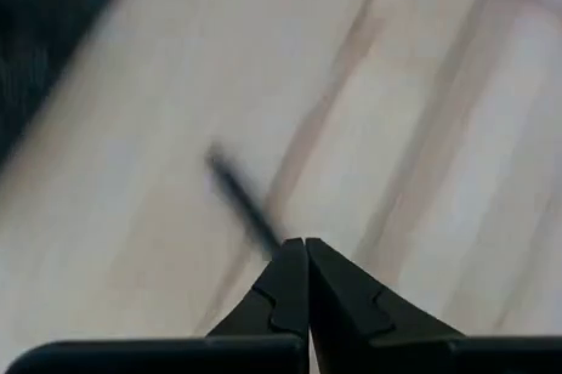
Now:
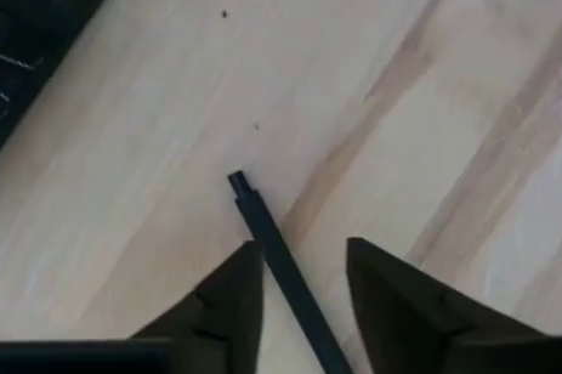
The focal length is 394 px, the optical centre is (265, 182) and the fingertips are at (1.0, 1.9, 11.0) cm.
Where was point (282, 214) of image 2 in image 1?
[264, 188]
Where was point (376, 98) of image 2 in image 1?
[334, 77]
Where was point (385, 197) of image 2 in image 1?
[349, 163]
